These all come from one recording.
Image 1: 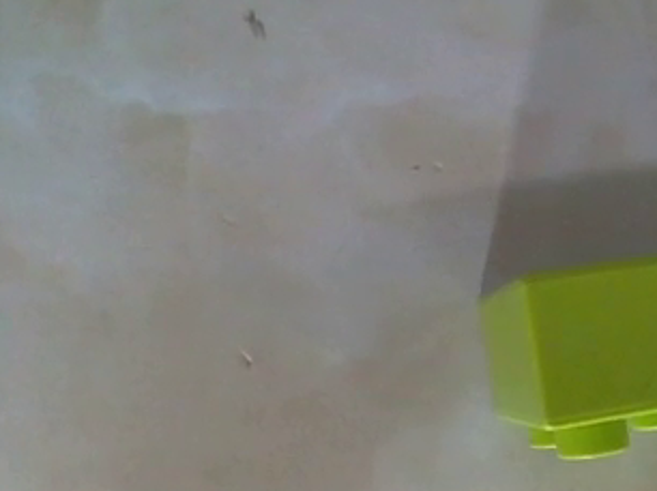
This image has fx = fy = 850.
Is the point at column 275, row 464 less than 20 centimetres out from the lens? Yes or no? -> yes
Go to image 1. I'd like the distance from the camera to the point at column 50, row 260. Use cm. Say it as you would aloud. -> thirteen centimetres
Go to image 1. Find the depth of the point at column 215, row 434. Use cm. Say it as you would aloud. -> thirteen centimetres
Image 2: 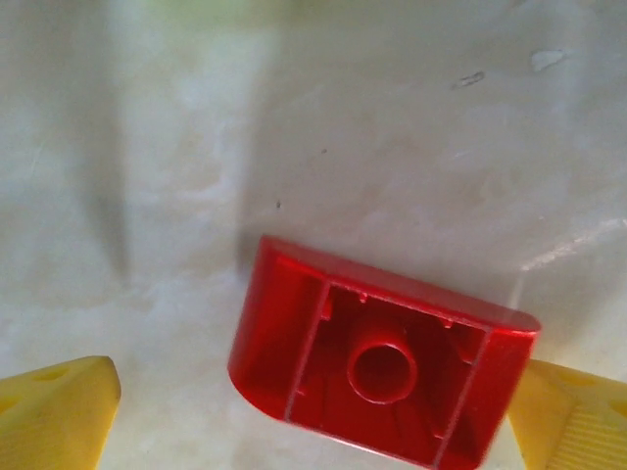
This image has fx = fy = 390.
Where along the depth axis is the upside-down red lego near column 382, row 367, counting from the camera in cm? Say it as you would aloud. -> eight centimetres
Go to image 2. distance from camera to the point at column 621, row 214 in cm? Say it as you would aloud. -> nine centimetres
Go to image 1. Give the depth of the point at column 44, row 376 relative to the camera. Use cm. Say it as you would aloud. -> thirteen centimetres
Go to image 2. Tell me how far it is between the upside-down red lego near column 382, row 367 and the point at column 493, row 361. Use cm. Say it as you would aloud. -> two centimetres
